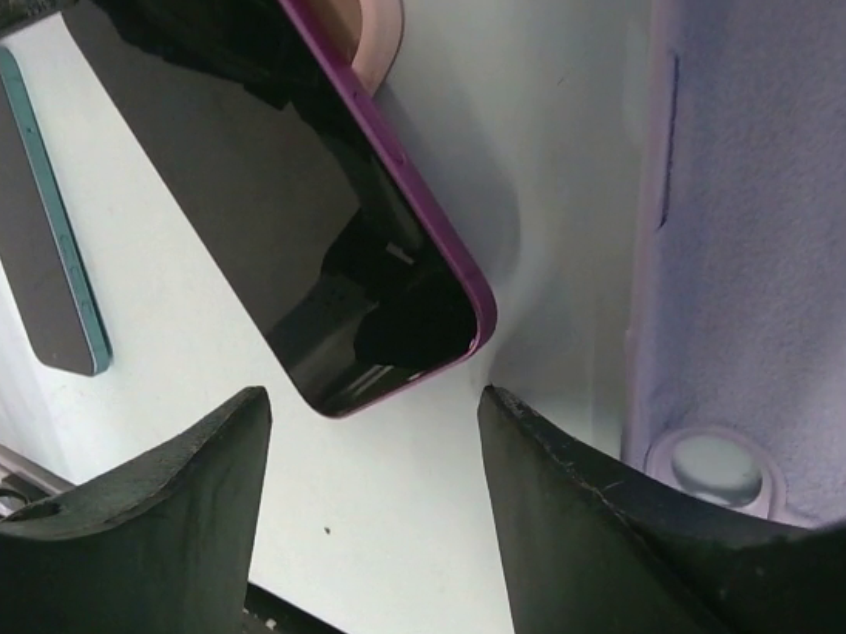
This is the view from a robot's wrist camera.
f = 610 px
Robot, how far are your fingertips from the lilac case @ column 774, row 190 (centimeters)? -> 9.3
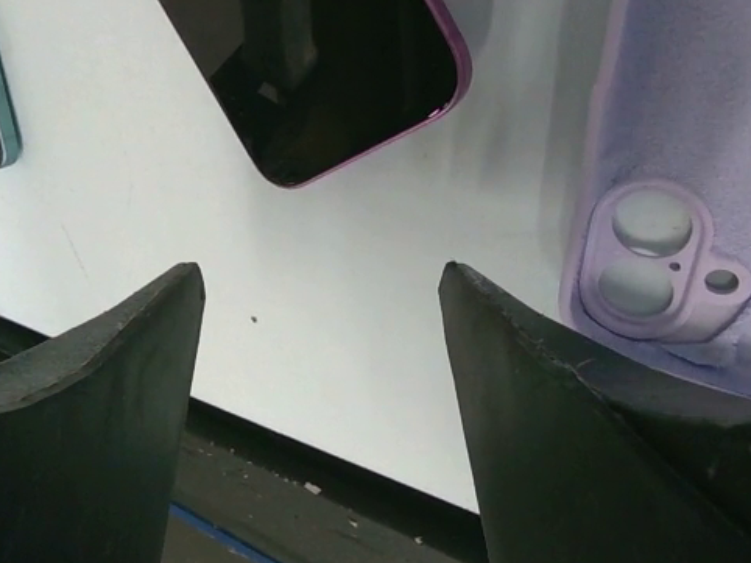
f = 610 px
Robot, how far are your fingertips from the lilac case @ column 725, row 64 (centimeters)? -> 9.7
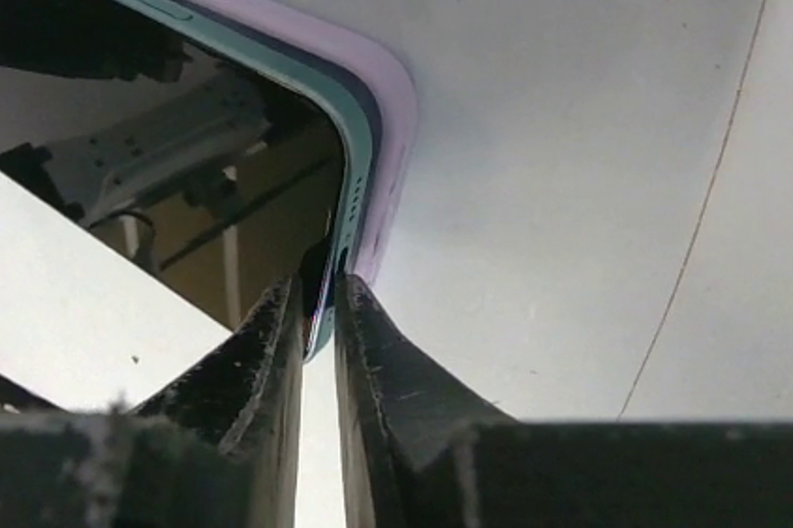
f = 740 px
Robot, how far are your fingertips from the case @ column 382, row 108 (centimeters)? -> 3.7
